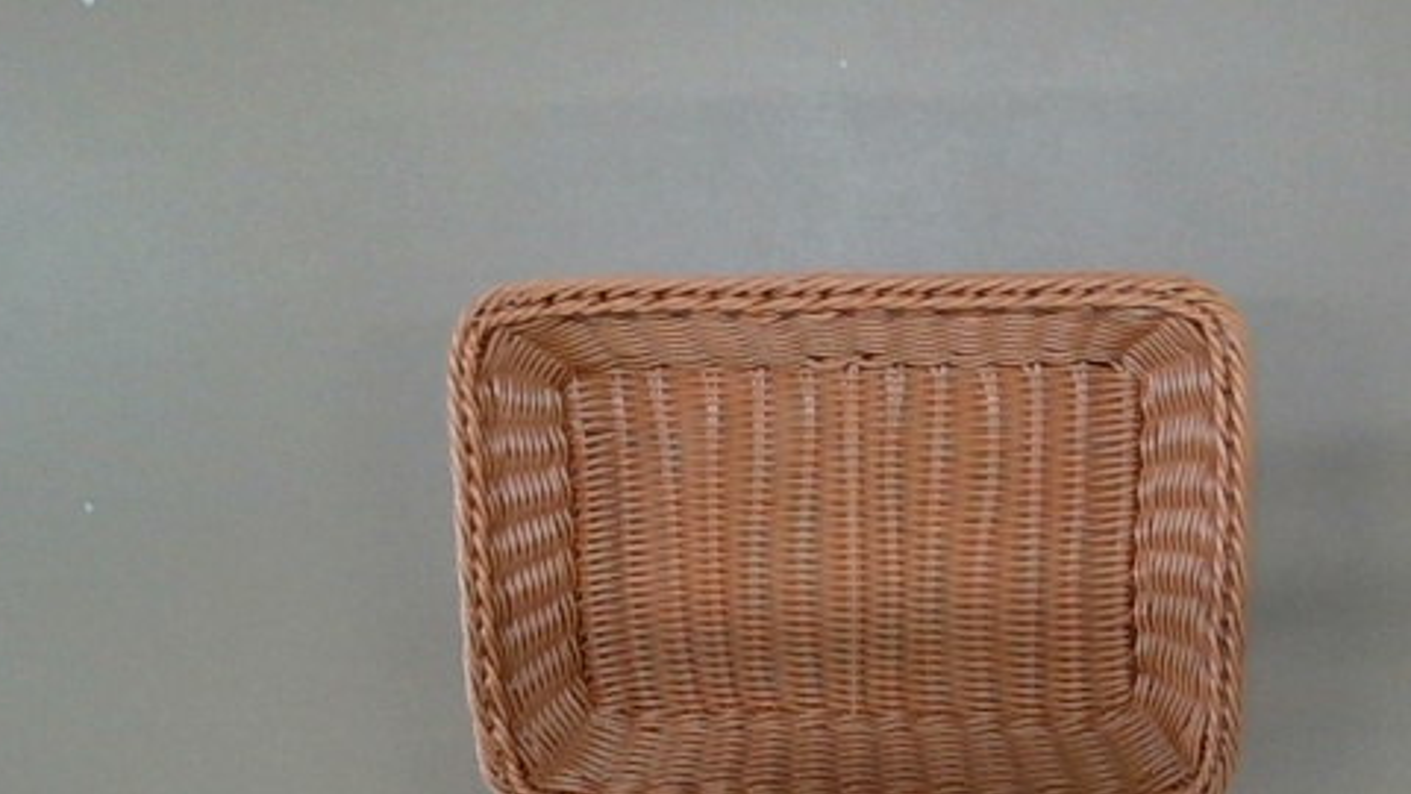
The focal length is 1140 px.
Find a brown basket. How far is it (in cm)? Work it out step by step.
Location: (868, 551)
Edge pixels: (460, 551), (1241, 551)
Apparent span = 1241 − 460 = 781 px
Actual span ≈ 34.4 cm
Depth = focal length × actual span / apparent span = 1140 × 34.4 / 781 = 50.2 cm
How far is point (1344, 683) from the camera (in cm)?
56.0
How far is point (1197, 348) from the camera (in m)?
0.490
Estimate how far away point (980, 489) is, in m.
0.551
